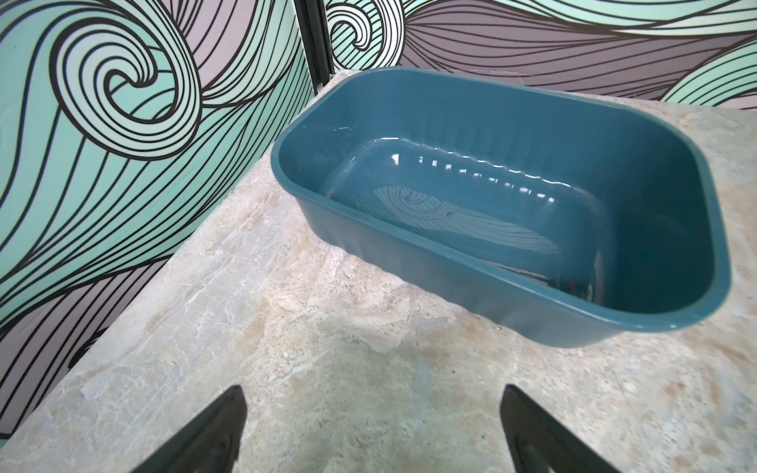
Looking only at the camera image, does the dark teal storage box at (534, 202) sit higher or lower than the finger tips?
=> higher
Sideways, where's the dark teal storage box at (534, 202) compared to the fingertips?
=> 13.4 centimeters right
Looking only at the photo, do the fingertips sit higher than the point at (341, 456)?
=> yes
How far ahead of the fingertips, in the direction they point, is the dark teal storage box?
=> 14.8 centimeters
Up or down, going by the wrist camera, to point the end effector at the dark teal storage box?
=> up
